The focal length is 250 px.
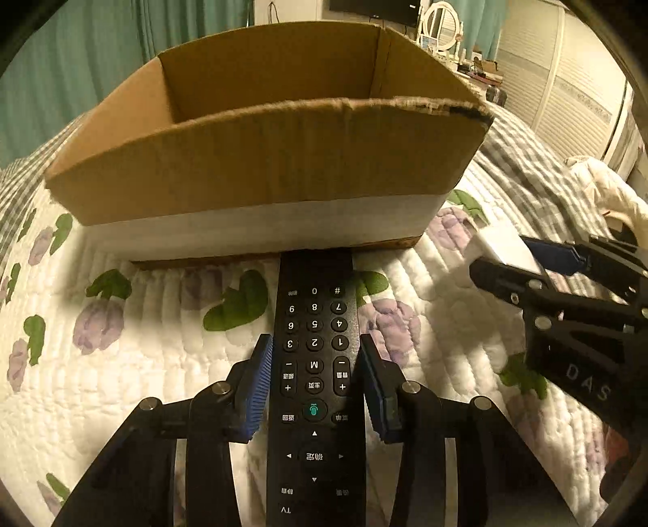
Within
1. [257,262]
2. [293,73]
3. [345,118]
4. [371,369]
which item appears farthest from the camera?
[293,73]

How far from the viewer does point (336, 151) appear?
3.11 inches

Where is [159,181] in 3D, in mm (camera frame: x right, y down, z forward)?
(-60, -37, 78)

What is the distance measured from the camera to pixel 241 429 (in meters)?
0.063

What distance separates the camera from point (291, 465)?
80mm

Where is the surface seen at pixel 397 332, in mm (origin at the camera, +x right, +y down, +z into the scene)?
(47, 31, 133)

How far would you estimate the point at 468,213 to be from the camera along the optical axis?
16.7 cm

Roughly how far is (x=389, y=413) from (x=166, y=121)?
0.283m

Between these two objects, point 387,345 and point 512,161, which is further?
point 512,161

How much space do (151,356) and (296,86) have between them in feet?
0.866

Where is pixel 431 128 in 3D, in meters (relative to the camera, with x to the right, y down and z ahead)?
(0.042, -0.053, 0.070)

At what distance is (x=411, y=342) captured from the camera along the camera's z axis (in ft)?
0.425

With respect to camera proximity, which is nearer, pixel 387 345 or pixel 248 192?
pixel 248 192

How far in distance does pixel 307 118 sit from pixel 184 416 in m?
0.103

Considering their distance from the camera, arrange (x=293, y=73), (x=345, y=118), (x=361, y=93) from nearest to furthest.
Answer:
(x=345, y=118) < (x=293, y=73) < (x=361, y=93)

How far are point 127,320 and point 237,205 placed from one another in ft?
0.360

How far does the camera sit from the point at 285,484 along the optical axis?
0.074 metres

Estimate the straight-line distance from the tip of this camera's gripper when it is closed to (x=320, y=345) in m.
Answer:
0.018

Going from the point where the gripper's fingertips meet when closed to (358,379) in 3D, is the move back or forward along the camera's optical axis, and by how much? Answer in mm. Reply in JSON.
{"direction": "back", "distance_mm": 27}

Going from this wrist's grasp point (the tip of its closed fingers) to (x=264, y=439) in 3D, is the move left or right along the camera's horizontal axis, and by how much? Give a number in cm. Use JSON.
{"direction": "left", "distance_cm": 2.5}

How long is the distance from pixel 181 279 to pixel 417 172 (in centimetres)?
15.0

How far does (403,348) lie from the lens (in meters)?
0.128

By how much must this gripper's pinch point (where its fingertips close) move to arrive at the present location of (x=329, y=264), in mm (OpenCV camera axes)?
(8, -42, 11)

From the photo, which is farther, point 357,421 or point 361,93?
point 361,93

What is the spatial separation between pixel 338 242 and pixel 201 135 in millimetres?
93

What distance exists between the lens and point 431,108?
0.063 metres

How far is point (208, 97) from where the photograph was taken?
192 mm
